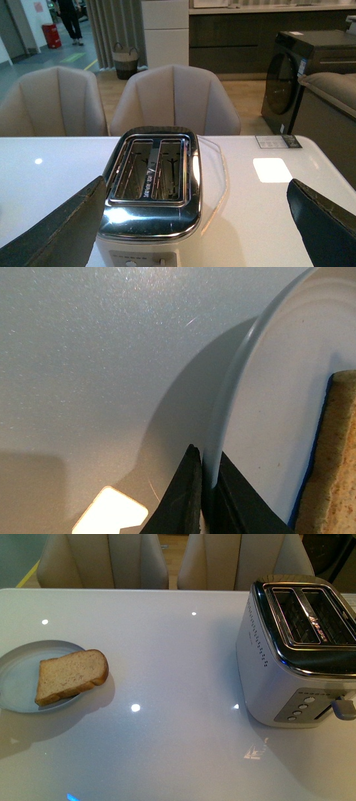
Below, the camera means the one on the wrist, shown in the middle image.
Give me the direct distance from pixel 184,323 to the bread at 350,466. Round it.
~11 cm.
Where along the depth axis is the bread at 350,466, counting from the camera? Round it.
~13 cm.
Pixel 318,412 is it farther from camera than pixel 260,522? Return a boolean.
True
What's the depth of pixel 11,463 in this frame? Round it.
~10 cm.
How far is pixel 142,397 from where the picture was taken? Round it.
~12 cm.
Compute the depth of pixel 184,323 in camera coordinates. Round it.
~13 cm.
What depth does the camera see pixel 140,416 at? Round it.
~12 cm.
